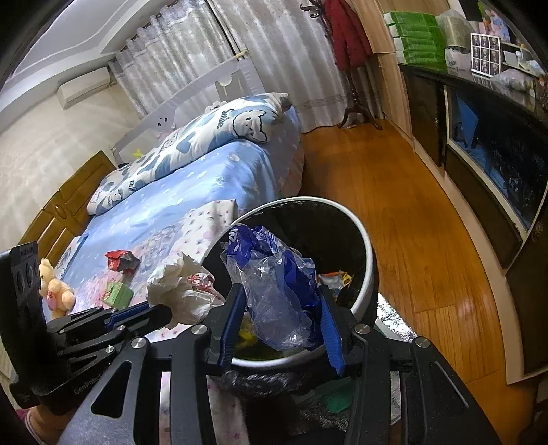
What is the direct line distance between the spot at pixel [174, 194] and the spot at pixel [333, 353]?
A) 128.0 cm
B) 206.7 cm
C) 49.1 cm
D) 79.3 cm
D
distance from camera to the spot at pixel [170, 276]?
A) 9.6 cm
B) 23.0 cm
C) 14.9 cm
C
The spot at pixel [382, 124] — depth?
A) 518.3 cm
B) 164.2 cm
C) 291.7 cm
B
How far apart are the spot at pixel [401, 128] and the spot at pixel [277, 320] in real space, point to point?
A) 96.5 cm
B) 177.2 cm
B
Is the spot at pixel [174, 194] nearer to the camera than the spot at pixel [416, 141], or the other way round?
A) the spot at pixel [174, 194]
B) the spot at pixel [416, 141]
A
dist the spot at pixel [416, 141] to the spot at pixel [170, 276]?
A) 47.7 cm
B) 152.7 cm
C) 85.4 cm
D) 26.7 cm
B
What's the depth to the spot at pixel [277, 320]?
A) 10.2 cm
B) 36.4 cm
C) 15.6 cm
D) 23.8 cm
A
depth from camera for the spot at pixel [401, 128]
A) 28.8 cm
B) 274.8 cm
C) 61.0 cm
D) 129.5 cm
D
